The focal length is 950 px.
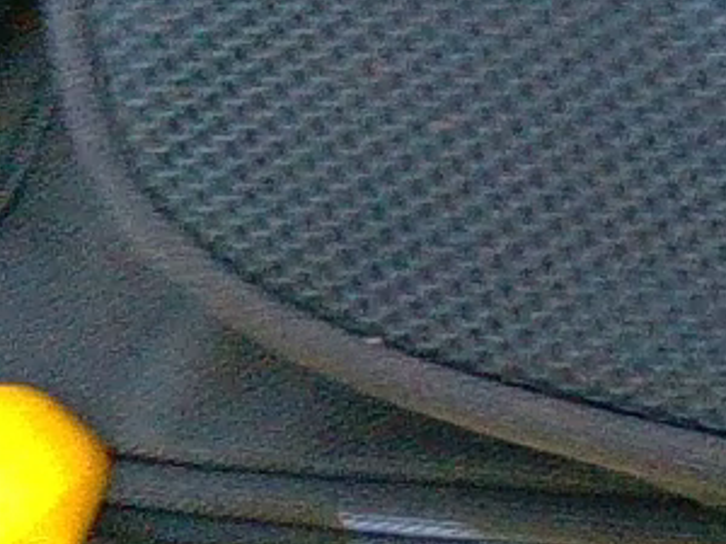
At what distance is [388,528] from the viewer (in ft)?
0.306

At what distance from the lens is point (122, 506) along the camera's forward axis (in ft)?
0.339

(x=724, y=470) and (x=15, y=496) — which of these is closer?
(x=724, y=470)

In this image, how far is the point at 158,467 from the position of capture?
101 mm

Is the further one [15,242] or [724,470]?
[15,242]

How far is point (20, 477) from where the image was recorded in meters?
0.096

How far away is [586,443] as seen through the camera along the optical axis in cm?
7.6

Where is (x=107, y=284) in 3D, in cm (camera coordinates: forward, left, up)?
(10.7, 2.7, -0.1)

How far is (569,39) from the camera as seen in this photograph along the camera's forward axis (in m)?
0.077

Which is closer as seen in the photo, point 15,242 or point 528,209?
point 528,209

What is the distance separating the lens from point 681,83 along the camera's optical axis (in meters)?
0.075

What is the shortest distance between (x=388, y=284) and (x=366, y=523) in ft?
0.086

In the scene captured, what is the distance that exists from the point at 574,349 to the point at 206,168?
3.6 centimetres

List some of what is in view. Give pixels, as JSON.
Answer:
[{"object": "mesh pocket", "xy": [635, 49]}]

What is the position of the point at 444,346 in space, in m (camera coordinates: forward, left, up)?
(0.080, -0.007, -0.006)

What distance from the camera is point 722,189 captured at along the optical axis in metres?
0.074

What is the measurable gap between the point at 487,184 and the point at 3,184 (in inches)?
2.39
